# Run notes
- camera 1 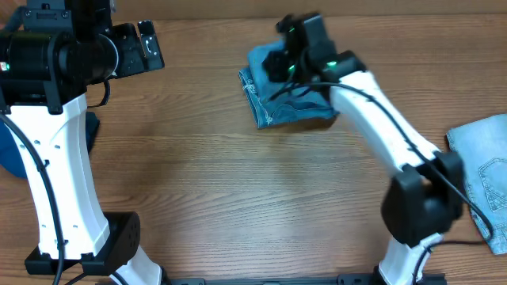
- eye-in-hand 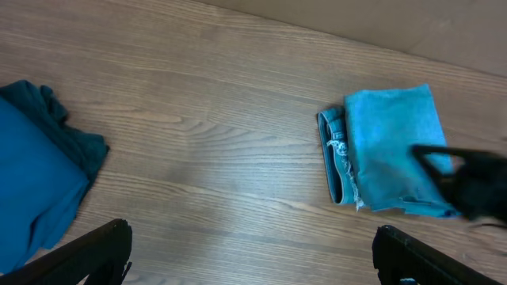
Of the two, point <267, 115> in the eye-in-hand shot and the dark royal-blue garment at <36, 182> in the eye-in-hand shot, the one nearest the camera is the dark royal-blue garment at <36, 182> in the eye-in-hand shot.
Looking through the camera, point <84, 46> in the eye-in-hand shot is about 485 millimetres away.
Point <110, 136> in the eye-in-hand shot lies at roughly 464 millimetres from the camera.
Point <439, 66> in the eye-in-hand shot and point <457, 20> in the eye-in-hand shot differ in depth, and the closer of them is point <457, 20> in the eye-in-hand shot.
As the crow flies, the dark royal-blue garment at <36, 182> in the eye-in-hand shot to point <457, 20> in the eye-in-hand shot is 752 millimetres.
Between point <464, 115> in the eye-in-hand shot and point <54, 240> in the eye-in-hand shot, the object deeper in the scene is point <464, 115> in the eye-in-hand shot.
